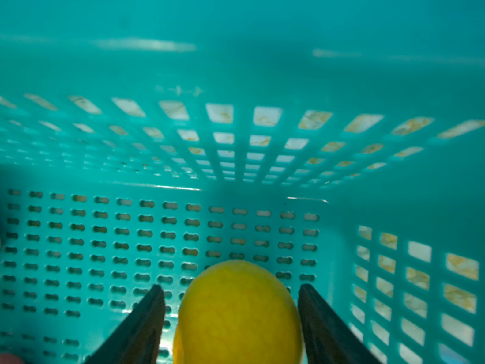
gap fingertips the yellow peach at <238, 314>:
0.9 inches
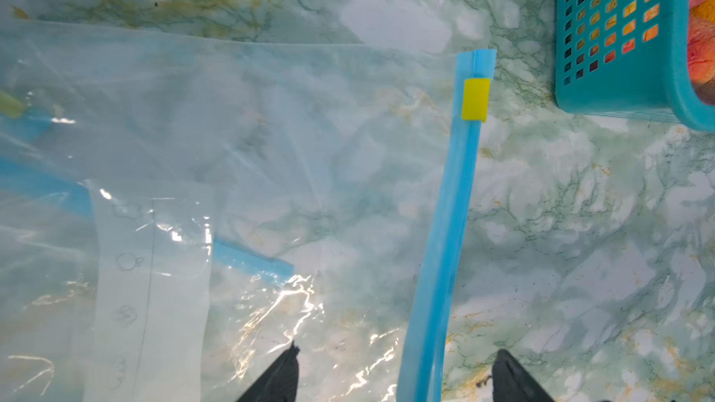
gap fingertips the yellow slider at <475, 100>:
3.9 inches
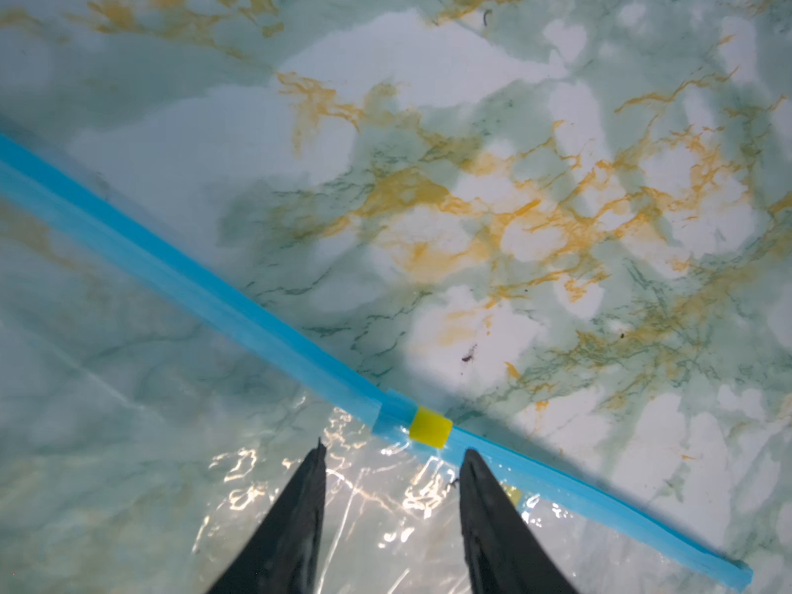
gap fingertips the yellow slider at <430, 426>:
1.3 inches
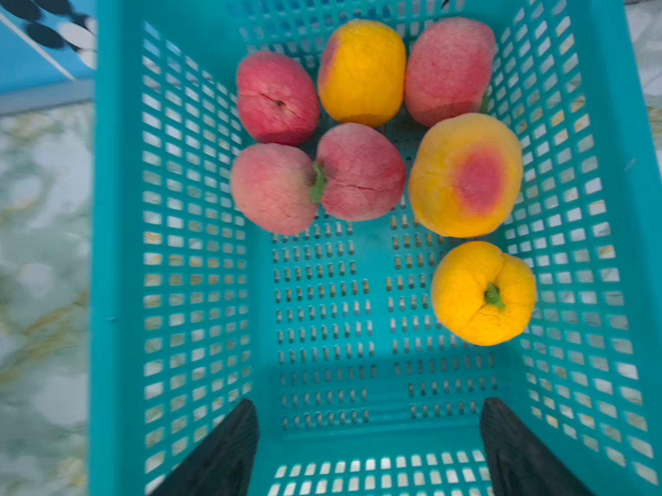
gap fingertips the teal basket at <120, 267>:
5.1 inches
